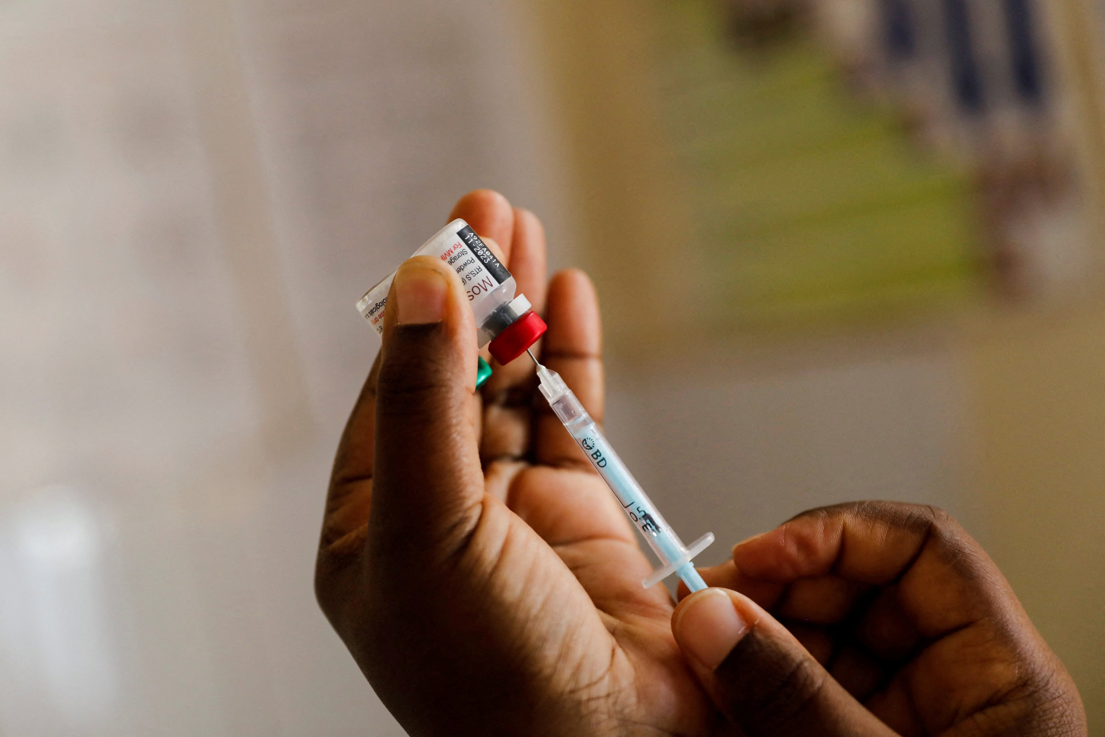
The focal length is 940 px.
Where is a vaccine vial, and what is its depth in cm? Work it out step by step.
Location: (481, 290)
Edges: (392, 272), (545, 327)
Size in the image = sqrt((545 - 392)^2 + (327 - 272)^2) = 163 px
Real size ≈ 3.4 cm
Distance = focal length * real size / size in the image = 940 * 3.4 / 163 = 19.6 cm
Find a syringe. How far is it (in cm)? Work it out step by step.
Location: (623, 485)
Edges: (526, 350), (699, 589)
Size in the image = sqrt((699 - 526)^2 + (589 - 350)^2) = 295 px
Real size ≈ 6.6 cm
Distance = focal length * real size / size in the image = 940 * 6.6 / 295 = 21.0 cm
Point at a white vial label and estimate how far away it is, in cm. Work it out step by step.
Location: (454, 255)
Edges: (357, 306), (491, 251)
Size in the image = sqrt((491 - 357)^2 + (306 - 251)^2) = 145 px
Real size ≈ 3.0 cm
Distance = focal length * real size / size in the image = 940 * 3.0 / 145 = 19.4 cm
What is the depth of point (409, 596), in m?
0.177
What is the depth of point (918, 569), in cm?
21.1
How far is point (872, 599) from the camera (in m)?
0.228
